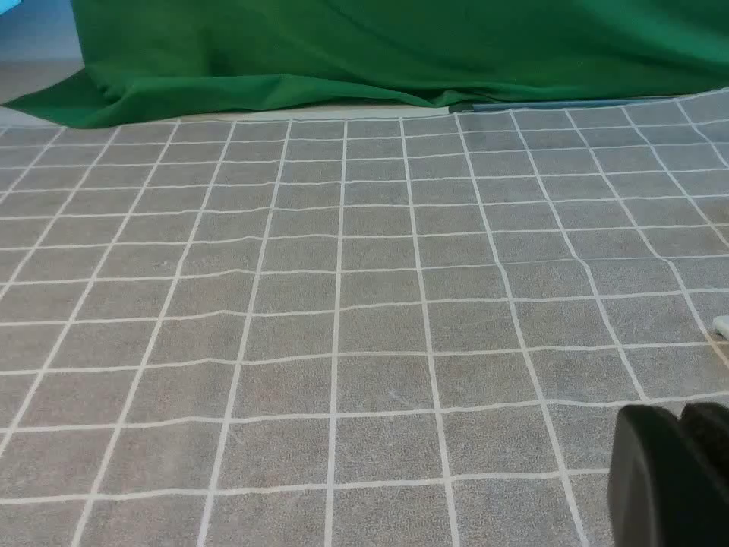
- larger camera distance point x=82, y=450 or point x=500, y=68: point x=500, y=68
- point x=629, y=345/point x=714, y=76 farther from lens: point x=714, y=76
- depth to point x=291, y=26 (centimetres): 59.1
- depth excess of point x=121, y=219 over point x=705, y=302 (centimetres): 10.6
- spatial distance point x=121, y=219 to point x=500, y=68 (centimetres): 34.5
